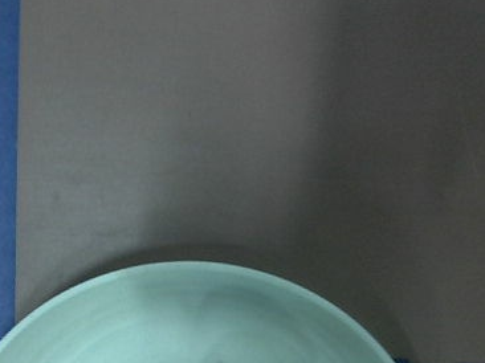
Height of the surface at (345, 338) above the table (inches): 0.9
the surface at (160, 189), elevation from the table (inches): 0.0
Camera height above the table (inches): 10.1
